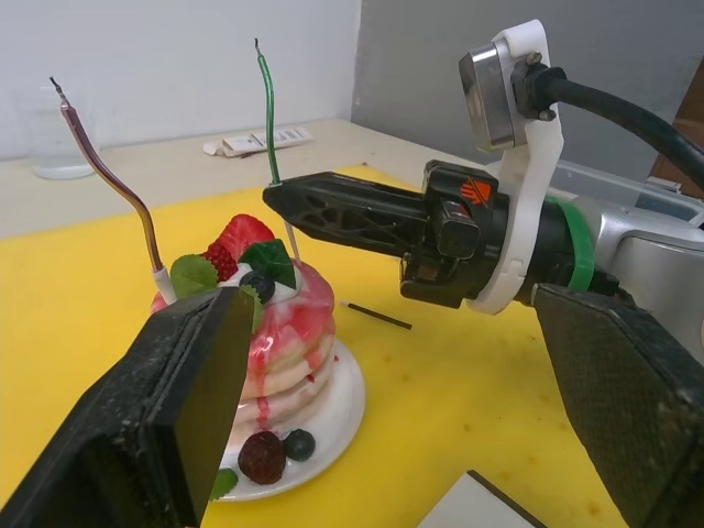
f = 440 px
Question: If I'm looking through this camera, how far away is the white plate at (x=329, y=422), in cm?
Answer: 20.3

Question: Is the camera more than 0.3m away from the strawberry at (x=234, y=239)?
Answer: nope

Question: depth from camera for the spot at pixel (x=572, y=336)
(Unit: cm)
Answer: 8.5

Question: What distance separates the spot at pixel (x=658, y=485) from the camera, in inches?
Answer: 2.4

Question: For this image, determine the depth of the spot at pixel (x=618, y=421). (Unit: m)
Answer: 0.070

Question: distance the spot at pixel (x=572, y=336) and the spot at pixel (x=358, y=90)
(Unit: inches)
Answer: 35.6

